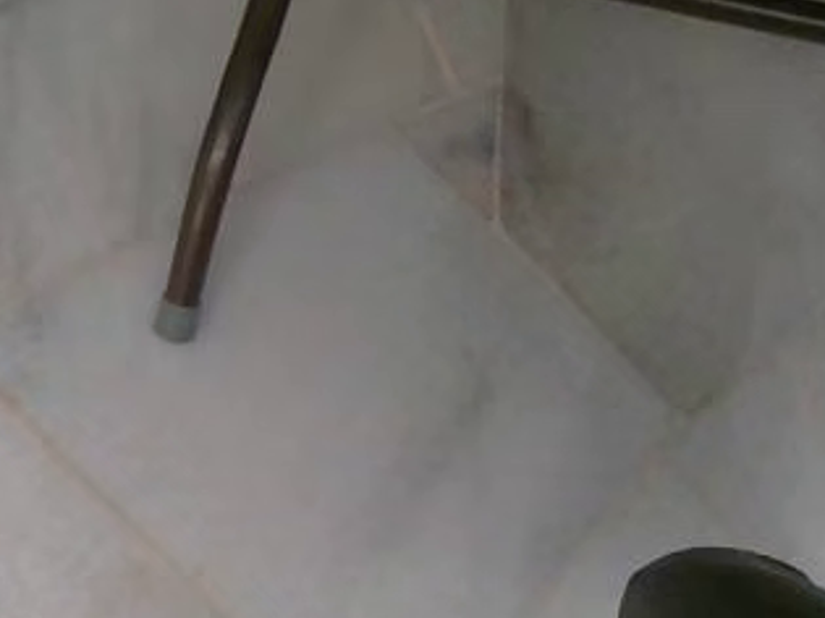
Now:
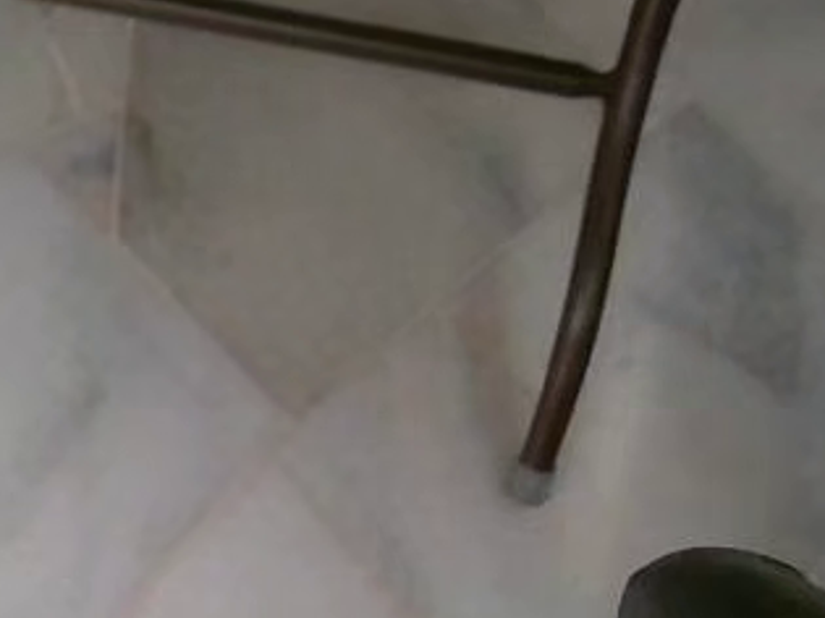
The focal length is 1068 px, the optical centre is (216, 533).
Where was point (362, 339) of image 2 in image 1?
[756, 336]
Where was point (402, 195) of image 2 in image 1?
[793, 183]
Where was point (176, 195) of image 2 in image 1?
[558, 179]
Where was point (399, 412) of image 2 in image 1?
[795, 414]
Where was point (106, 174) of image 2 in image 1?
[485, 156]
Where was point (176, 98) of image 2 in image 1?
[554, 72]
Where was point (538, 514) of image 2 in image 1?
out of view
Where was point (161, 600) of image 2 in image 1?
[557, 610]
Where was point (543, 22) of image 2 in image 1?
out of view
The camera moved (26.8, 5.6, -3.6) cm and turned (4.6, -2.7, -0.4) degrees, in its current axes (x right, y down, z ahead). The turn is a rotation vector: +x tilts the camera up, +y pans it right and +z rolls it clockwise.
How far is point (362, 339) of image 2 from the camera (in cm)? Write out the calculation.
In image 1: (756, 336)
Lens distortion: small
Without the rotation = (756, 336) rotated by (-4.6, 2.7, 0.4) degrees = (815, 424)
Parallax in x = 815 - 362 = 453 px
Pixels from centre = 815 - 216 = 599 px
Depth = (focal length · move right - pixels from centre · move ahead) / parallax = (1068 · 26.8 - 599 · (-3.6)) / 453 = (28622.4 - (-2156.4)) / 453 = 30778.8 / 453 = 67.9 cm
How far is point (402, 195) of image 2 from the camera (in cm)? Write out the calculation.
In image 1: (793, 183)
Lens distortion: small
Without the rotation = (793, 183) rotated by (-4.6, 2.7, 0.4) degrees = (848, 272)
Parallax in x = 848 - 402 = 446 px
Pixels from centre = 848 - 216 = 632 px
Depth = (focal length · move right - pixels from centre · move ahead) / parallax = (1068 · 26.8 - 632 · (-3.6)) / 446 = (28622.4 - (-2275.2)) / 446 = 30897.6 / 446 = 69.3 cm
